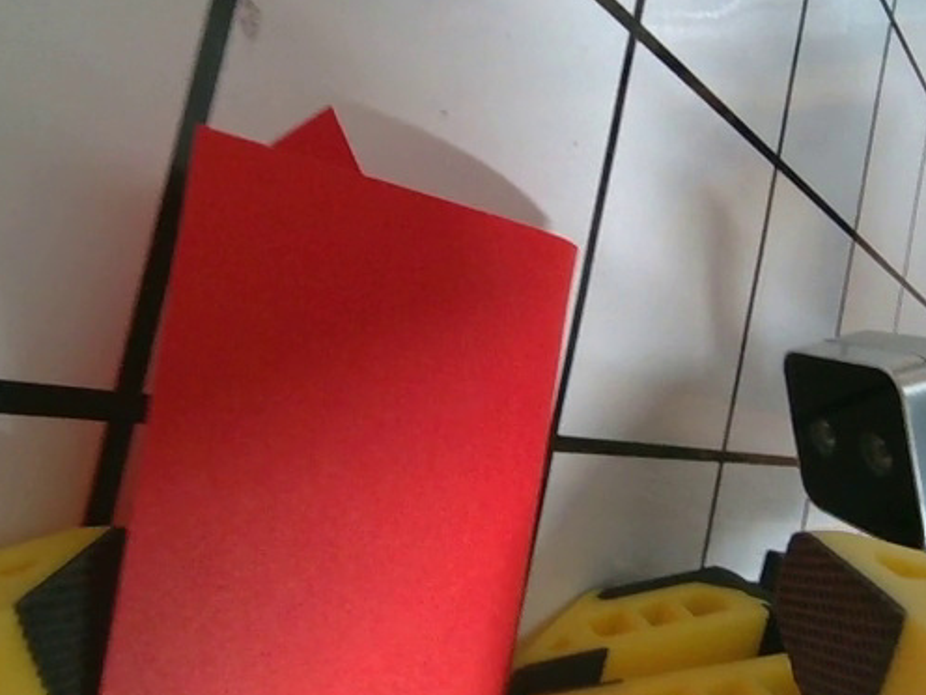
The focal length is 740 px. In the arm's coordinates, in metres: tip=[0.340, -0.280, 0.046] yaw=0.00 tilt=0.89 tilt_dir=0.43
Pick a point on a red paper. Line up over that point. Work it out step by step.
Red paper: pixel (344, 453)
Going straight down, the gripper lands at: (361, 519)
Offset right in the picture ≈ -0.002 m
Offset up in the picture ≈ 0.011 m
Picture right, in the arm's axes = (cos(yaw), sin(yaw)) = (cos(0.00), sin(0.00)) = (1.000, 0.000)
Picture up, in the arm's axes = (-sin(yaw), cos(yaw)) = (0.000, 1.000)
Move = offset right × picture right + offset up × picture up = -0.002 × (1.000, 0.000) + 0.011 × (0.000, 1.000) = (-0.002, 0.011) m
Goal = tip + move = (0.340, -0.280) + (-0.002, 0.011) = (0.338, -0.269) m
Length of the move = √((-0.002)² + 0.011²) = 0.011 m
Lined up before moving (within 0.02 m)? 0.011 < 0.02, so yes
